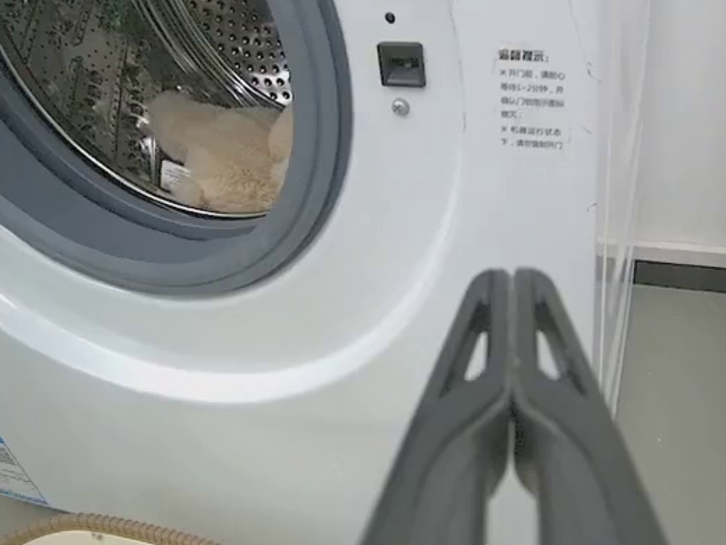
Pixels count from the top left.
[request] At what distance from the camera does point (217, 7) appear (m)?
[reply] 0.702 metres
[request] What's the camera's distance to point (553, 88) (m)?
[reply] 0.294 metres
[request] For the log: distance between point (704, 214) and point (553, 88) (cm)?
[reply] 64.0 centimetres
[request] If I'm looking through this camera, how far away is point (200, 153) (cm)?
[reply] 61.5 centimetres
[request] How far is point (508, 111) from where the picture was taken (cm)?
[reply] 30.9 centimetres
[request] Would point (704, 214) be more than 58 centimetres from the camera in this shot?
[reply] yes
